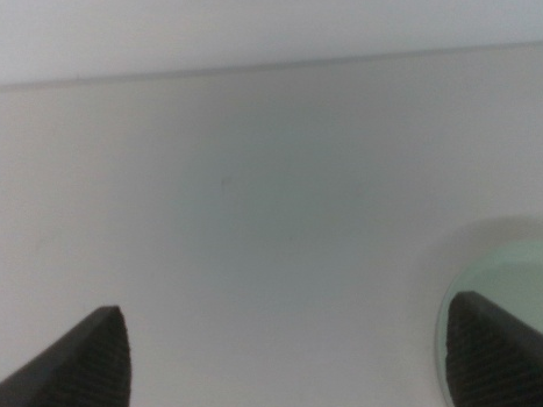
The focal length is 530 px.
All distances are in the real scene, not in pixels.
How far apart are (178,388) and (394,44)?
14.92 inches

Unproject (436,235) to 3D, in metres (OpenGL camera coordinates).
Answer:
(0.142, -0.028, -0.454)

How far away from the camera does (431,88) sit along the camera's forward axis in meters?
0.540

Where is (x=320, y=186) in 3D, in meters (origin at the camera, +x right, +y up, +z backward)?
(0.044, 0.015, -0.470)

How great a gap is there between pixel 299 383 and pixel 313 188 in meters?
0.168

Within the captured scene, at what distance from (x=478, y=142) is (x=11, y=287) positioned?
430mm

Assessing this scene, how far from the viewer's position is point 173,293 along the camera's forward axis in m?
0.405

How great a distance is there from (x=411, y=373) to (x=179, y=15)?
13.35 inches

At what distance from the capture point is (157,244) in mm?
427

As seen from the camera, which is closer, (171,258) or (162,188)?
(171,258)

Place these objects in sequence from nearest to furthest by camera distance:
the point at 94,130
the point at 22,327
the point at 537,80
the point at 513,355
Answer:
1. the point at 513,355
2. the point at 22,327
3. the point at 94,130
4. the point at 537,80

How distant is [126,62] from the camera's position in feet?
1.576

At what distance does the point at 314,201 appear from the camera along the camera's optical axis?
1.511ft

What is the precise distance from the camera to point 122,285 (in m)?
0.406

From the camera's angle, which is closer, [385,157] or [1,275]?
[1,275]

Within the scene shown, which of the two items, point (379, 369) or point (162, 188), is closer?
point (379, 369)

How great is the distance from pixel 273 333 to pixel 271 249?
0.229 feet

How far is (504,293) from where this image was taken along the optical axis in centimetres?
42.9

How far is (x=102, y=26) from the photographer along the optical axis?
1.438ft

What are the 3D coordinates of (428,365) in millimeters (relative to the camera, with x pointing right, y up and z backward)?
(117, -121, -395)

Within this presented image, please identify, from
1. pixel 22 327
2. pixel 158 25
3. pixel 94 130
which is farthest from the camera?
pixel 94 130

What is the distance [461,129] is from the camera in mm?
518

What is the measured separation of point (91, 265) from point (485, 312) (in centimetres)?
35.9
